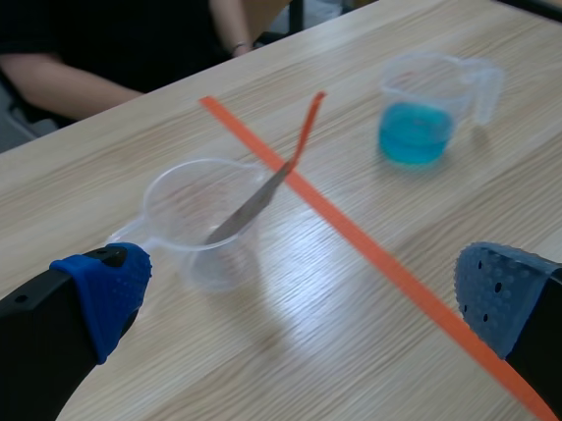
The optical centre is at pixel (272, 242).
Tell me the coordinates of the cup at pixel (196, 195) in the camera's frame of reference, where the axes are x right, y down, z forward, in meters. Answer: (-0.066, -0.042, 0.340)
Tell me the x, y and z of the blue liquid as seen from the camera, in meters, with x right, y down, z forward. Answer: (0.148, -0.114, 0.392)
